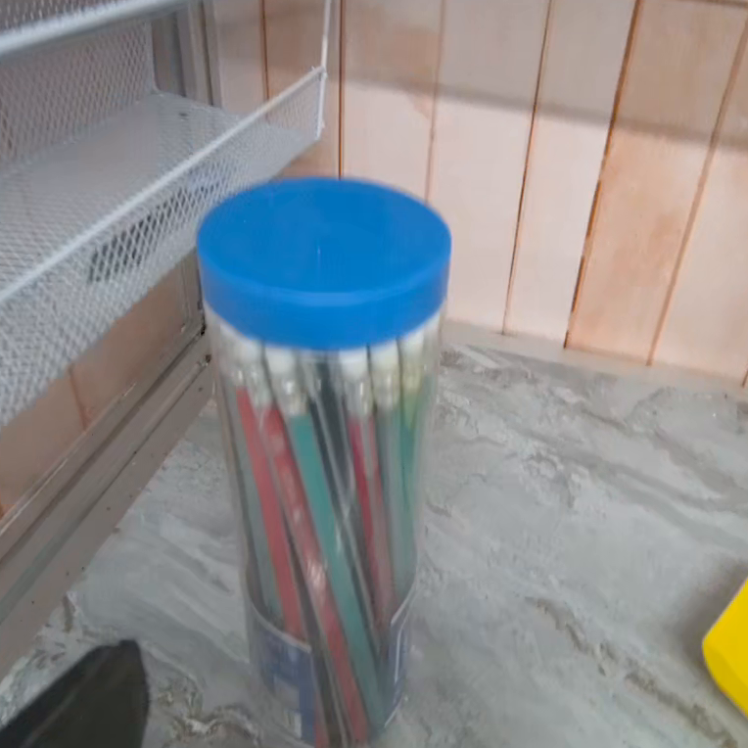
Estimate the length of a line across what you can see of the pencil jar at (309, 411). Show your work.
Real size: about 20.2 cm
Edge pixels: (282, 735), (330, 178)
Size in pixels = sqrt((330 - 282)^2 + (735 - 178)^2) = 559 px
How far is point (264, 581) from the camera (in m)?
0.211
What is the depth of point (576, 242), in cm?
46.8
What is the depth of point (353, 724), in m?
0.248
